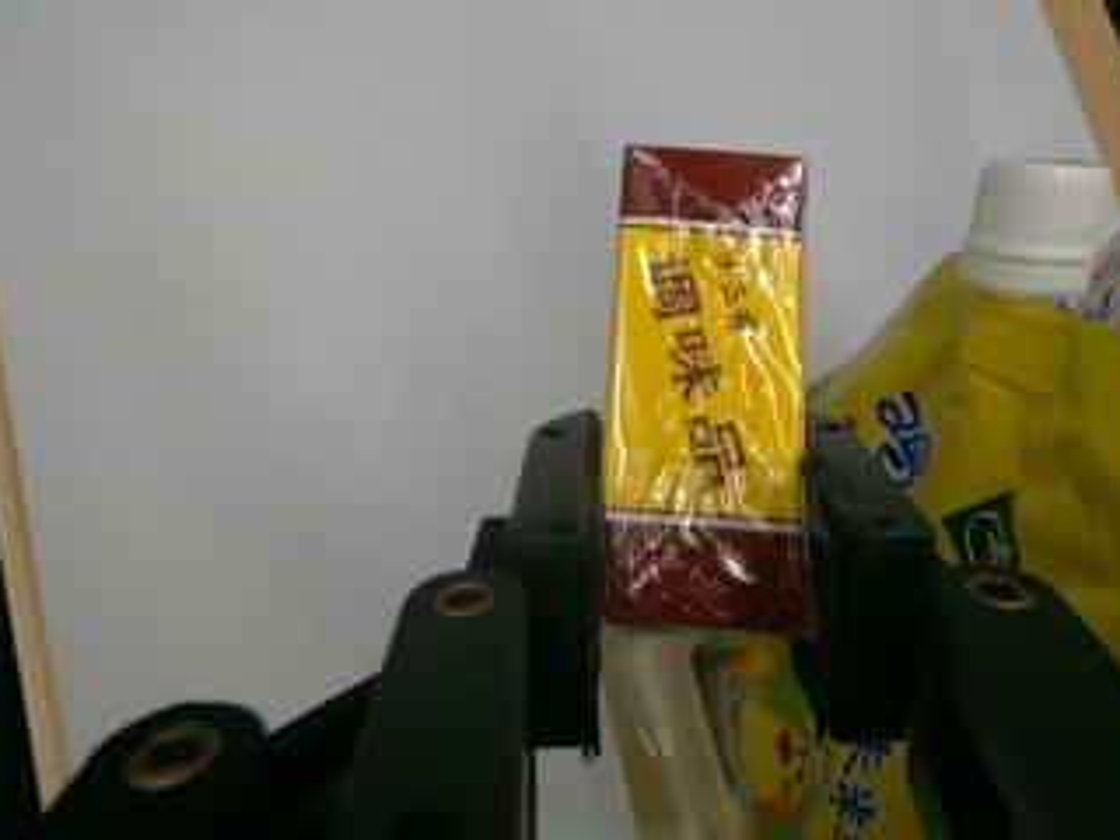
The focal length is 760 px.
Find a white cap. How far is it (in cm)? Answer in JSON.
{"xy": [1037, 218], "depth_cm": 12.1}
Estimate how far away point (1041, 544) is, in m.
0.121
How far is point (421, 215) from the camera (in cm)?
30.4
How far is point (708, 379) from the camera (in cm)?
10.0
